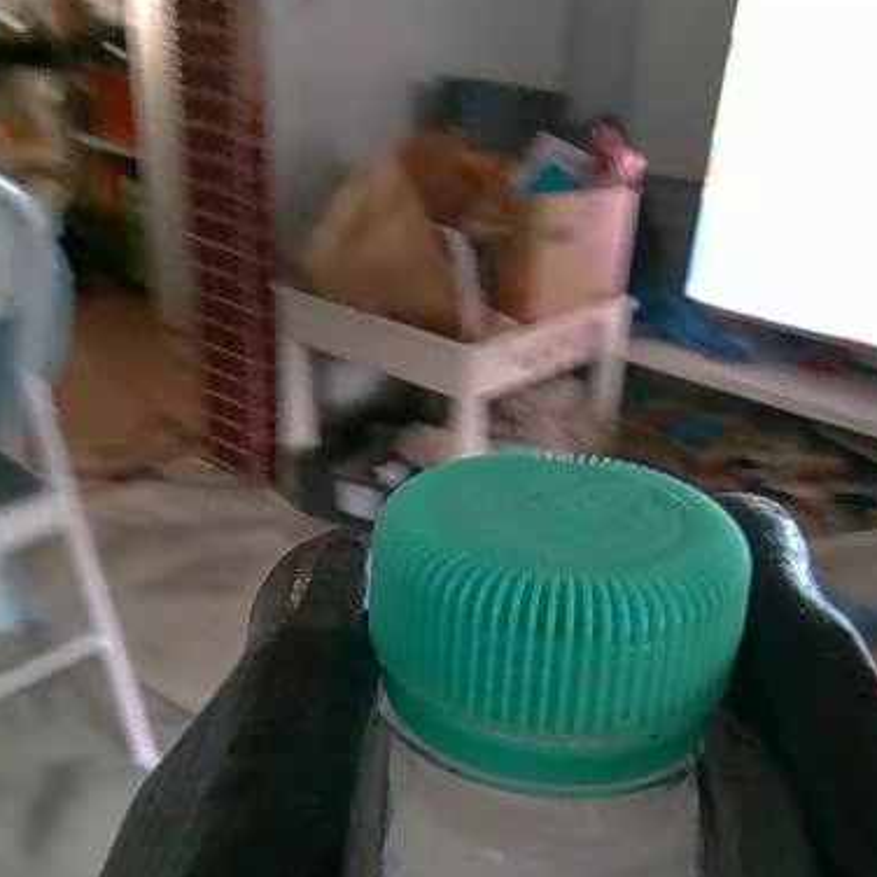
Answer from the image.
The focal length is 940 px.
Q: 3.9 cm: is the green cap seen at (558, 600) wider than that? (yes/no)
A: no
Q: How far into the scene is the green cap seen at (558, 600), counting from the camera, in cm?
A: 6.6 cm
